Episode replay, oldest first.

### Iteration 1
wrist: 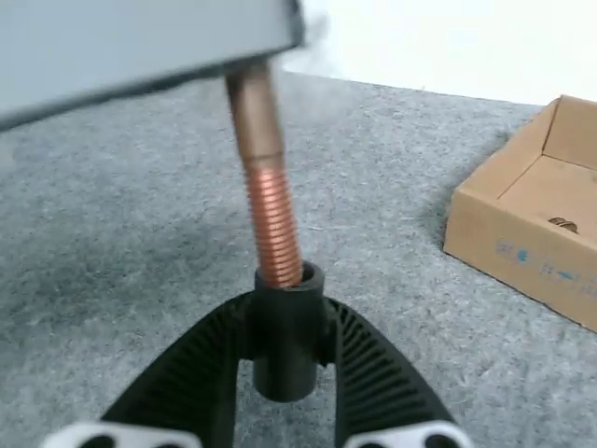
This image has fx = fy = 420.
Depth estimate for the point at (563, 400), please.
19.8 centimetres.

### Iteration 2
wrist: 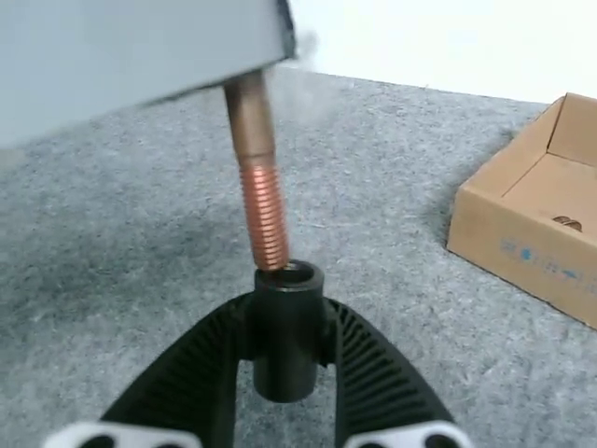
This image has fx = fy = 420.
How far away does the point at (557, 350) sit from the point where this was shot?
21.6 centimetres.
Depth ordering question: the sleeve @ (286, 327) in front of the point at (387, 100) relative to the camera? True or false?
True.
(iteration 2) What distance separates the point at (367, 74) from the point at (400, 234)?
26.9 centimetres.
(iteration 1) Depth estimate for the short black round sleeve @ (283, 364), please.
11.0 centimetres.
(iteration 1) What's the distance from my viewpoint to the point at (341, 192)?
33.7 centimetres.
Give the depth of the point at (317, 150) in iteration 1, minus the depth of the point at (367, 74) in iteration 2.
-10.0 centimetres.
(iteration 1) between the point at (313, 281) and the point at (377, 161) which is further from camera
The point at (377, 161).
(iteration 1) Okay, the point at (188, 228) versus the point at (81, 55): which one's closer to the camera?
The point at (81, 55).
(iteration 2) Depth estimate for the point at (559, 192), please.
30.6 centimetres.
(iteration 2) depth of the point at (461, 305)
24.3 centimetres.
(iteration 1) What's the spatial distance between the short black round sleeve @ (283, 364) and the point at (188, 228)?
22.9 centimetres.
